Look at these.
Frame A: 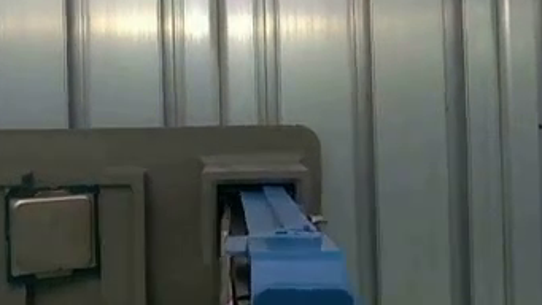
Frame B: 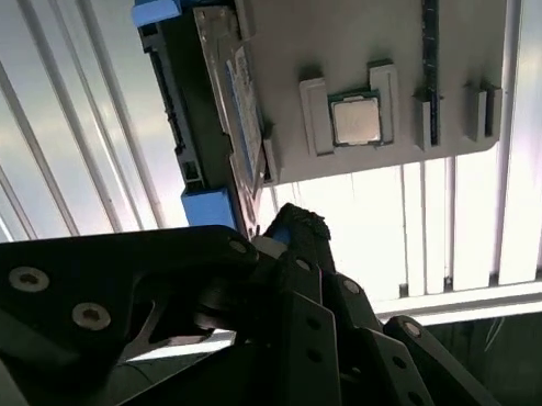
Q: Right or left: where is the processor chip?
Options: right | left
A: right
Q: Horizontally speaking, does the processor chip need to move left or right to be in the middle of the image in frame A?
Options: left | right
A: right
